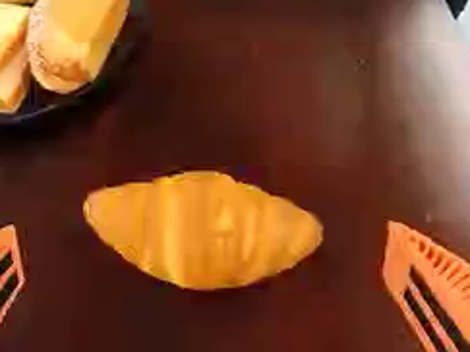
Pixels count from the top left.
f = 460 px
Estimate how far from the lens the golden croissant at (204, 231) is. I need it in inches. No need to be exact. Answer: 10 inches.
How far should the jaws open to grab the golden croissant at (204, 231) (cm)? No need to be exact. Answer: 6 centimeters.
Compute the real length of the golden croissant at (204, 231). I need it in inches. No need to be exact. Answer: 5 inches.
